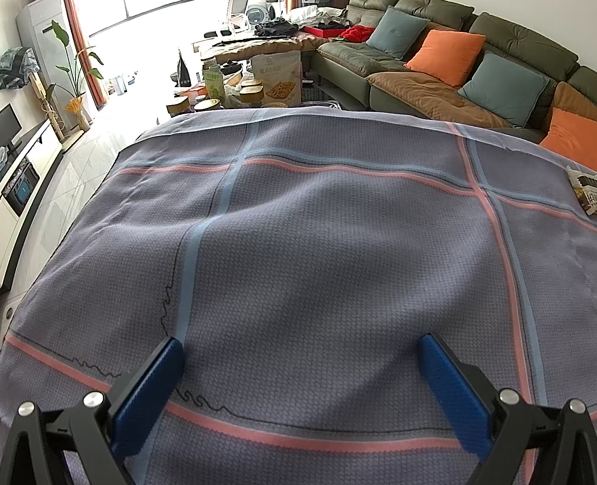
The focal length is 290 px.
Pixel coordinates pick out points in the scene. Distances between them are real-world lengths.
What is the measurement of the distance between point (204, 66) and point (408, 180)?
5.303ft

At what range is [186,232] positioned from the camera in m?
0.132

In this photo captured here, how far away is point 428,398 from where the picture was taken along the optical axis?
0.292 ft

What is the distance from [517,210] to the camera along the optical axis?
14.8cm

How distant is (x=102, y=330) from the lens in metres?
0.108

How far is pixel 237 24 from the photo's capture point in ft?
8.739

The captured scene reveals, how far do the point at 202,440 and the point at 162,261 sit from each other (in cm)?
8.1

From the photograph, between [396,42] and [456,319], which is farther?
[396,42]

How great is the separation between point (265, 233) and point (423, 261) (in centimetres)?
7.5

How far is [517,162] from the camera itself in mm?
178

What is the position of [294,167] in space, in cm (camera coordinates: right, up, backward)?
(-0.2, 4.5, -16.8)

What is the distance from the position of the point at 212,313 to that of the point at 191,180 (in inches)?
3.80

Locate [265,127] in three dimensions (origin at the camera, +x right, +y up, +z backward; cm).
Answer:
(-2.4, 8.5, -19.7)

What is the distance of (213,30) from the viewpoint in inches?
107.92

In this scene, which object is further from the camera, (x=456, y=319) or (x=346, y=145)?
(x=346, y=145)

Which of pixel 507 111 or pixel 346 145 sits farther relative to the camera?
pixel 507 111

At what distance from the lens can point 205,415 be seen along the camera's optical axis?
0.087 m

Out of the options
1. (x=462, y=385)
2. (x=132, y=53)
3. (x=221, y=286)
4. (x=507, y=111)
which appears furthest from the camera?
(x=132, y=53)

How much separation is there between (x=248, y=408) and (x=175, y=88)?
1.526 metres

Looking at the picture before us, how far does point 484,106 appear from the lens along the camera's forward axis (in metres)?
1.039

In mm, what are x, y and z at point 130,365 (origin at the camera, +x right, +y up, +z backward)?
(-74, -52, -100)

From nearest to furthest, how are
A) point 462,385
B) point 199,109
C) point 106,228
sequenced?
1. point 462,385
2. point 106,228
3. point 199,109

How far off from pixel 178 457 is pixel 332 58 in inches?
79.56
